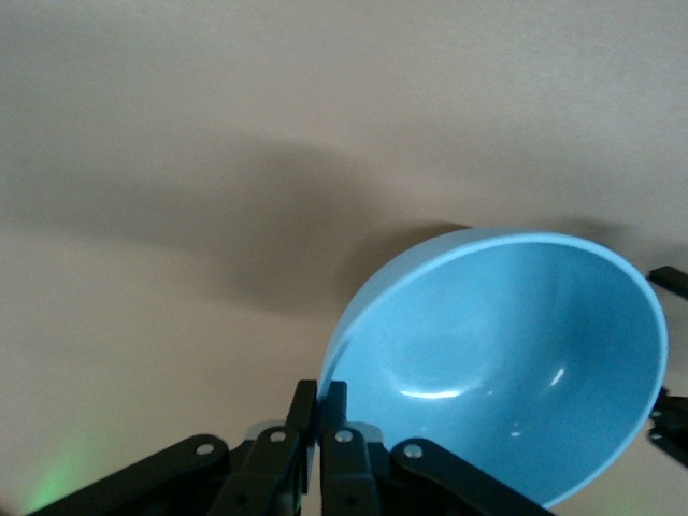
- nearer item, point (339, 329) vs the blue bowl at (504, 355): Point (339, 329).
- front-most of point (302, 30), point (142, 362): Point (302, 30).
- range to point (111, 287): 34 cm.
- point (204, 368) z distance from camera: 38 cm.
- distance the blue bowl at (504, 355) to point (302, 30): 22 cm.
- sensor-to-point (461, 205) distance: 31 cm.
- point (640, 405) distance from lens: 16 cm.
